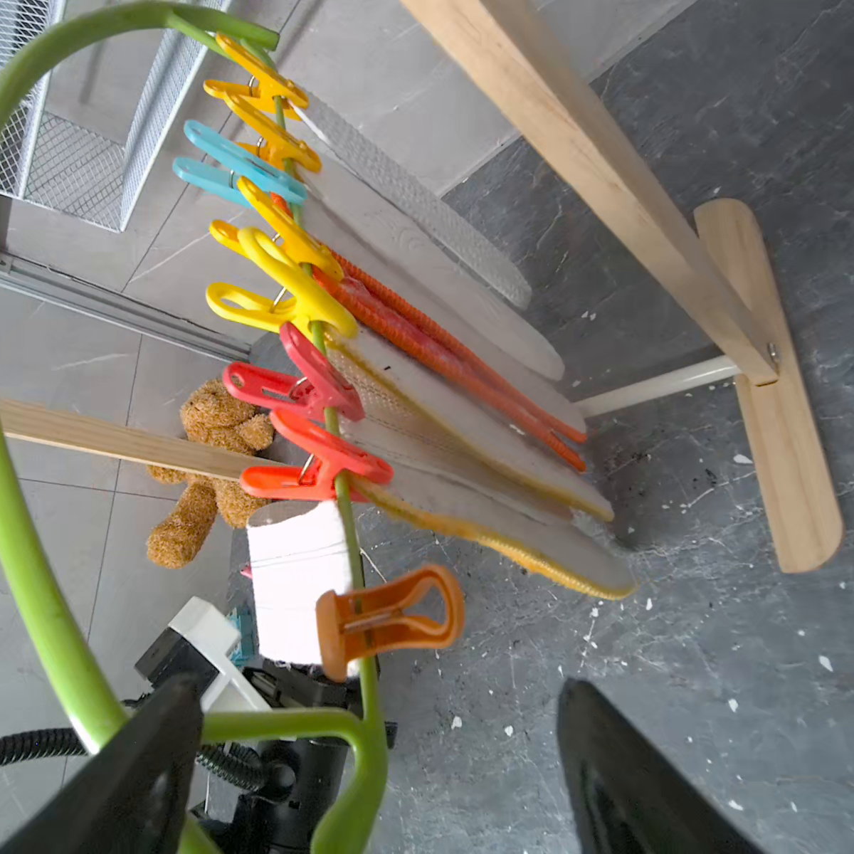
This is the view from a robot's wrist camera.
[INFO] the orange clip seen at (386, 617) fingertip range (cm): 5.4
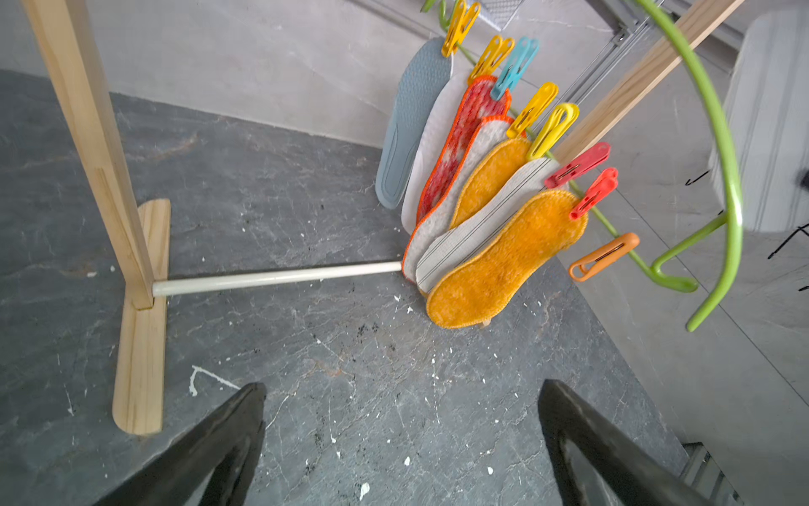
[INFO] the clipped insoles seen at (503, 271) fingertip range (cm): 24.9
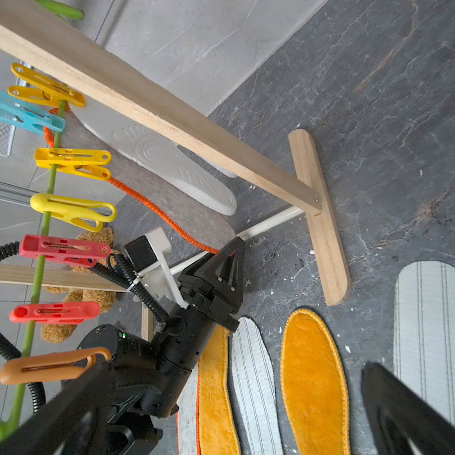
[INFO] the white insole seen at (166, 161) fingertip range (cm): 25.2
